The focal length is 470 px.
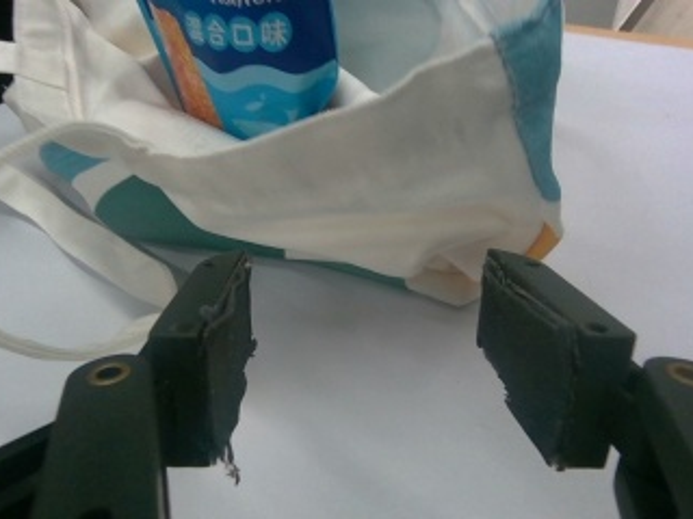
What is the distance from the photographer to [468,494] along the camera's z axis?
16.5 centimetres

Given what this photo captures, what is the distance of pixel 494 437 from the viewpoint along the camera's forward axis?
17.7 cm

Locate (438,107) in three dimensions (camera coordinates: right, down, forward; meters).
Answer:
(0.024, -0.040, 0.125)

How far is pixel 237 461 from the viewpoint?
18.2 cm

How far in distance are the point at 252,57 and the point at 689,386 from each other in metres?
0.213

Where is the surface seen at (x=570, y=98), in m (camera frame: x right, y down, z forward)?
(0.151, -0.109, 0.322)

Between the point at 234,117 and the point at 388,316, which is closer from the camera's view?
the point at 388,316

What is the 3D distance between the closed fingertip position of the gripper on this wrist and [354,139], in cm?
4.5

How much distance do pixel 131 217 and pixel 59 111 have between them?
0.266 feet

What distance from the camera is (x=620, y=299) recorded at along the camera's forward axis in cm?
21.1

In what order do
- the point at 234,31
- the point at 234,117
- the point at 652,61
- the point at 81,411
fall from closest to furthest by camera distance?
the point at 81,411, the point at 234,31, the point at 234,117, the point at 652,61

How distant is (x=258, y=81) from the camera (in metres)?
0.228

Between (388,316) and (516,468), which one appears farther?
(388,316)

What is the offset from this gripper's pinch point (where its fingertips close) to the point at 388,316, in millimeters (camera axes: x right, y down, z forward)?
(15, 20, 107)

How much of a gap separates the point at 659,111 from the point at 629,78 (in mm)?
43

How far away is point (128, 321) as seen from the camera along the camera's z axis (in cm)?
23.8

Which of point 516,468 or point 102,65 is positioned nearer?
point 516,468

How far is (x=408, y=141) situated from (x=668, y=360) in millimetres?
85

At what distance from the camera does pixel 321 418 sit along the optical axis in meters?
0.190

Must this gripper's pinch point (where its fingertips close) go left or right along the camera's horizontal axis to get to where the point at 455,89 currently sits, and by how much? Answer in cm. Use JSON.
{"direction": "right", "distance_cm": 2.4}

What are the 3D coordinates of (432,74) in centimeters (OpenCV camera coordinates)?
(2.1, -4.6, 11.8)

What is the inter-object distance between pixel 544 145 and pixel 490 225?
0.108ft

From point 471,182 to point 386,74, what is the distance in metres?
0.141

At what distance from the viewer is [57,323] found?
0.794ft

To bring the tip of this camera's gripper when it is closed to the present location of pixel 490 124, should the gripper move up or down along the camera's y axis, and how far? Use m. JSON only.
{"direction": "up", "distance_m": 0.043}

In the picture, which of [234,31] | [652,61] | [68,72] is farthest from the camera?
[652,61]

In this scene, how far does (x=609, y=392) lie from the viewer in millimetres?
73
